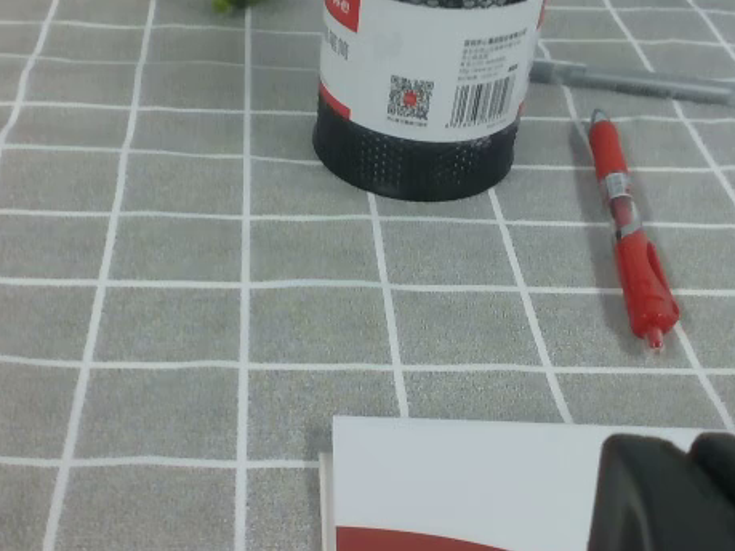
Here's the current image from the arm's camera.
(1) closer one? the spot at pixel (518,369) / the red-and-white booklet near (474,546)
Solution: The red-and-white booklet near (474,546)
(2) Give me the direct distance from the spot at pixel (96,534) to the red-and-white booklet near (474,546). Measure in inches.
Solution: 3.8 in
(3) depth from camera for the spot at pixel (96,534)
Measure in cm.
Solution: 24.5 cm
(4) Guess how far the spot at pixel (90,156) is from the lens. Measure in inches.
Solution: 14.8 in
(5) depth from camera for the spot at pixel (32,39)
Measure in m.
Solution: 0.447 m
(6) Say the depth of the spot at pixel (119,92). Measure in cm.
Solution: 41.7 cm
